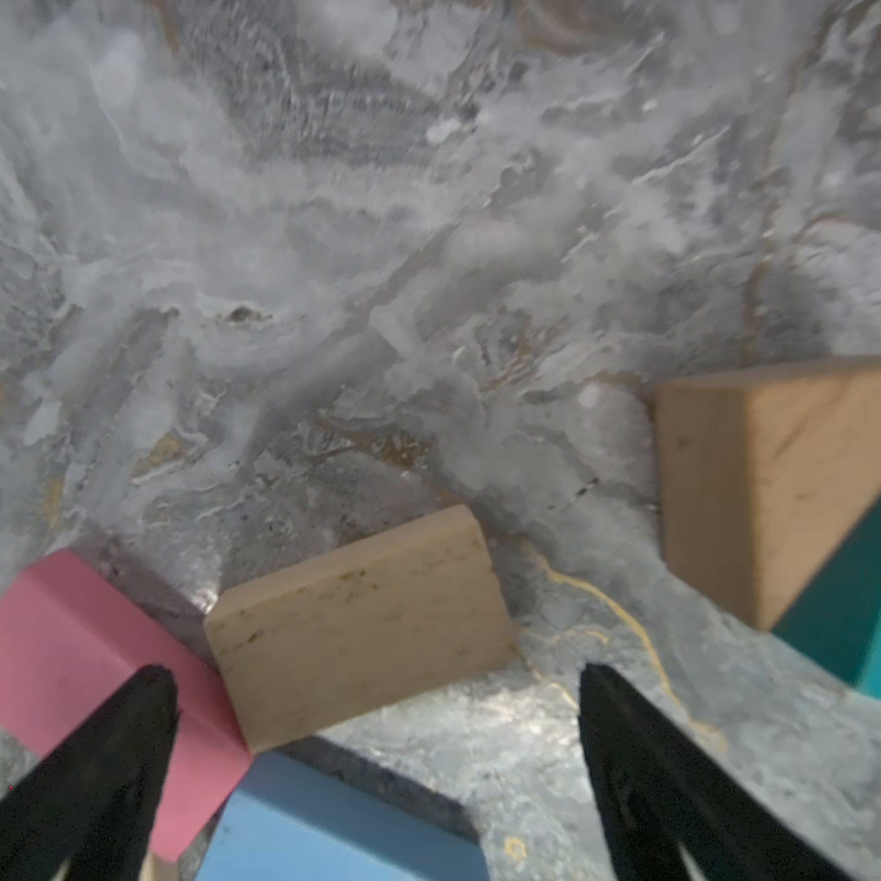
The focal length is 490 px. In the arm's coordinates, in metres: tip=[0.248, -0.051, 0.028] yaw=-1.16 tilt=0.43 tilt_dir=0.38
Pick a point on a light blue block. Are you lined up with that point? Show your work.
Light blue block: at (331, 824)
Going straight down, the gripper lands at: (378, 677)
Error right in the picture ≈ -0.010 m
Error up in the picture ≈ -0.031 m
Picture right, in the arm's axes = (cos(yaw), sin(yaw)) = (cos(-1.16), sin(-1.16)) = (0.399, -0.917)
Picture up, in the arm's axes = (-sin(yaw), cos(yaw)) = (0.917, 0.399)
Move = error right × picture right + error up × picture up = -0.010 × (0.399, -0.917) + (-0.031) × (0.917, 0.399) = (-0.032, -0.003) m
New position = tip + move = (0.248, -0.051) + (-0.032, -0.003) = (0.216, -0.054) m
Distance to move = √((-0.032)² + (-0.003)²) = 0.032 m
Lined up (within 0.02 m)? 0.032 ≥ 0.02, so no
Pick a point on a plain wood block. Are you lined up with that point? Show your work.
Plain wood block: at (354, 625)
Going straight down, the gripper lands at: (378, 677)
Error right in the picture ≈ -0.005 m
Error up in the picture ≈ 0.011 m
Picture right, in the arm's axes = (cos(yaw), sin(yaw)) = (cos(-1.16), sin(-1.16)) = (0.399, -0.917)
Picture up, in the arm's axes = (-sin(yaw), cos(yaw)) = (0.917, 0.399)
Move = error right × picture right + error up × picture up = -0.005 × (0.399, -0.917) + 0.011 × (0.917, 0.399) = (0.008, 0.009) m
New position = tip + move = (0.248, -0.051) + (0.008, 0.009) = (0.256, -0.042) m
Distance to move = √(0.008² + 0.009²) = 0.012 m
Lined up (within 0.02 m)? 0.012 < 0.02, so yes
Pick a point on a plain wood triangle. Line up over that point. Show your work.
Plain wood triangle: at (775, 472)
Going straight down, the gripper lands at: (378, 677)
Error right in the picture ≈ 0.068 m
Error up in the picture ≈ 0.043 m
Picture right, in the arm's axes = (cos(yaw), sin(yaw)) = (cos(-1.16), sin(-1.16)) = (0.399, -0.917)
Picture up, in the arm's axes = (-sin(yaw), cos(yaw)) = (0.917, 0.399)
Move = error right × picture right + error up × picture up = 0.068 × (0.399, -0.917) + 0.043 × (0.917, 0.399) = (0.067, -0.045) m
New position = tip + move = (0.248, -0.051) + (0.067, -0.045) = (0.315, -0.096) m
Distance to move = √(0.067² + (-0.045)²) = 0.081 m
Already lined up (within 0.02 m)? 0.081 ≥ 0.02, so no
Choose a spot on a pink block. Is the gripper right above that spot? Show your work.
Pink block: at (64, 657)
Going straight down, the gripper lands at: (378, 677)
Error right in the picture ≈ -0.065 m
Error up in the picture ≈ 0.004 m
Picture right, in the arm's axes = (cos(yaw), sin(yaw)) = (cos(-1.16), sin(-1.16)) = (0.399, -0.917)
Picture up, in the arm's axes = (-sin(yaw), cos(yaw)) = (0.917, 0.399)
Move = error right × picture right + error up × picture up = -0.065 × (0.399, -0.917) + 0.004 × (0.917, 0.399) = (-0.022, 0.061) m
New position = tip + move = (0.248, -0.051) + (-0.022, 0.061) = (0.226, 0.010) m
Distance to move = √((-0.022)² + 0.061²) = 0.065 m
Lined up (within 0.02 m)? 0.065 ≥ 0.02, so no
